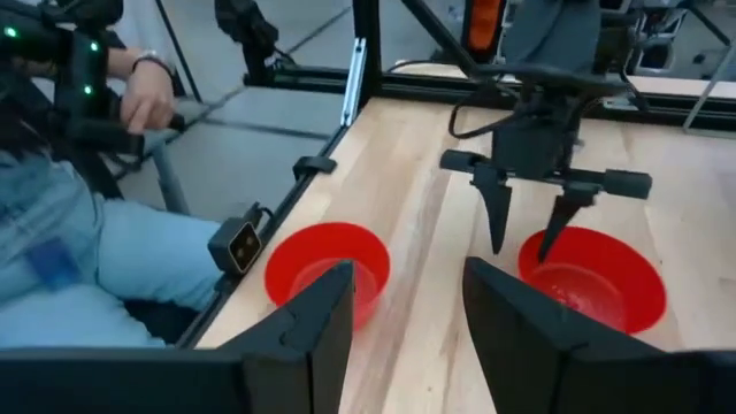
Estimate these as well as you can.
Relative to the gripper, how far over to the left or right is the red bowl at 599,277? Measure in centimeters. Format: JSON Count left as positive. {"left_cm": -21.7}
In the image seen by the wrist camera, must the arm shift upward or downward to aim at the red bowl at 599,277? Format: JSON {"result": "down"}
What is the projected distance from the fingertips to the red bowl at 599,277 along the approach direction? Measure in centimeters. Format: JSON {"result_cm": 22.1}
